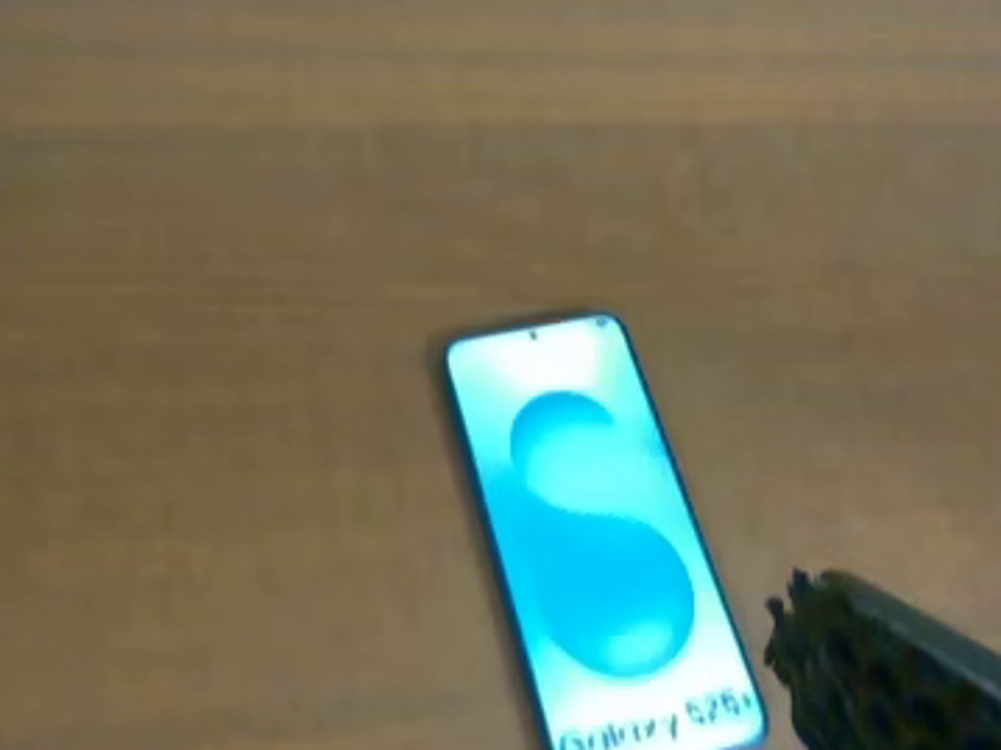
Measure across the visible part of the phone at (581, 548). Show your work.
Real size ≈ 7.5 cm
Endpoints: (501, 572), (694, 516)
Size in the image = √((694 - 501)² + (572 - 516)²) = 201 px
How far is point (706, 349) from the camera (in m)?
0.370
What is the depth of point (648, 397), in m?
0.347
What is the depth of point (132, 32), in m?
0.413
